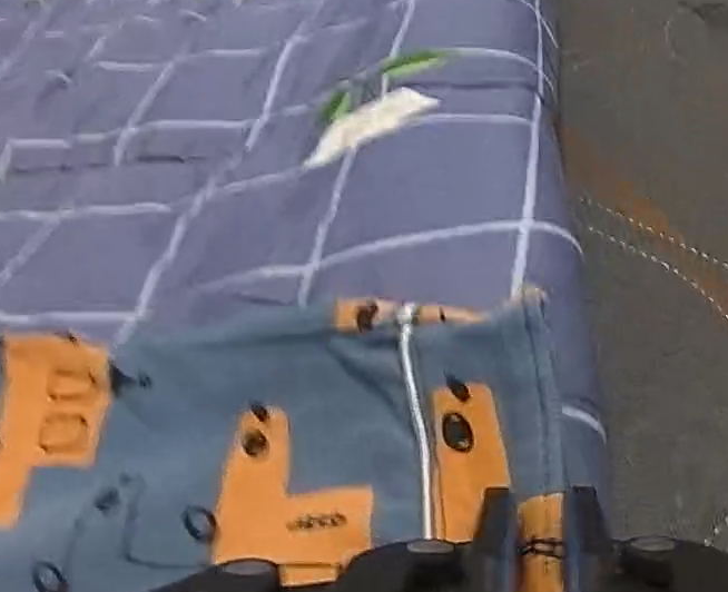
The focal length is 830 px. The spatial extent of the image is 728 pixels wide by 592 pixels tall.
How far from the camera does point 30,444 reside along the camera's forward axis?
0.236 m

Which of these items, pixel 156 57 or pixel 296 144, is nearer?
pixel 296 144

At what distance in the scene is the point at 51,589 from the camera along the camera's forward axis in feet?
0.654

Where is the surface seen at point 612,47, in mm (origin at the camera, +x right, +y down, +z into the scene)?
(150, -157, 481)

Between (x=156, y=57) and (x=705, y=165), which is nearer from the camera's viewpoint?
(x=705, y=165)

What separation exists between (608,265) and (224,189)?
0.159m

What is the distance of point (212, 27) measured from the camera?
47.5 centimetres

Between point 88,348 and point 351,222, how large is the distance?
9.5 centimetres

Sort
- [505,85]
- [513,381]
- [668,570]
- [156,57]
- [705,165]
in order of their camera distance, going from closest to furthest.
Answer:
[668,570]
[513,381]
[505,85]
[705,165]
[156,57]

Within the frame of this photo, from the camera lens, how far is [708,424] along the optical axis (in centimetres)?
25.4

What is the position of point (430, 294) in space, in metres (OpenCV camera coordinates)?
(0.019, 0.000, 0.236)

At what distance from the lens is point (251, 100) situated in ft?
1.287

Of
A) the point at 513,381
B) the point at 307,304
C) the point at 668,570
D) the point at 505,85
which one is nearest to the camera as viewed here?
the point at 668,570

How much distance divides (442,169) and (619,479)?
119 mm

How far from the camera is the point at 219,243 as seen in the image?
29.8 centimetres

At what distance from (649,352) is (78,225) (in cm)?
23.4

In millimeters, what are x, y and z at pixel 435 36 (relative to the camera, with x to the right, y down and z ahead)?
(30, -119, 365)

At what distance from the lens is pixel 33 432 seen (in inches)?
9.40

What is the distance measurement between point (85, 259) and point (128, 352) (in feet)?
0.267

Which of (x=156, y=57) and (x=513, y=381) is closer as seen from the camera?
(x=513, y=381)

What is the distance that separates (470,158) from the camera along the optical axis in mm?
282

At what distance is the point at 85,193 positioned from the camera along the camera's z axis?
35.4cm

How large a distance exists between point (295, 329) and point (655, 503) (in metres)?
0.120
